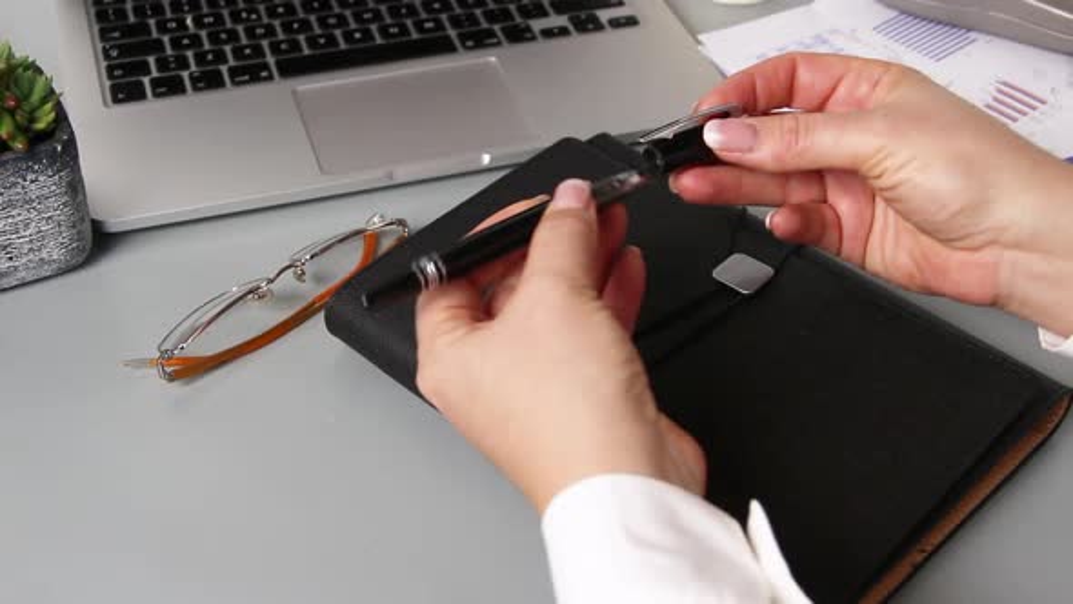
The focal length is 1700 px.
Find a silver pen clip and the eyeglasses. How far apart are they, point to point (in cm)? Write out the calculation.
Silver pen clip: at (691, 122), depth ≈ 68.6 cm
Eyeglasses: at (270, 302), depth ≈ 72.3 cm
Gap across the image ≈ 19.0 cm
Depth gap = 72.3 − 68.6 = 3.7 cm
Total distance = √(gap across the image² + depth gap²) = √(19.0² + 3.7²) = 19.4 cm
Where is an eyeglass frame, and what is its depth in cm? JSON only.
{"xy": [259, 293], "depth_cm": 71.5}
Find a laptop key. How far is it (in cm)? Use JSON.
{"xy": [366, 55], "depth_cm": 82.7}
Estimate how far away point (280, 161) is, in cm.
77.3
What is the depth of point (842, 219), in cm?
74.0
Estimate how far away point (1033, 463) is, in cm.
66.9
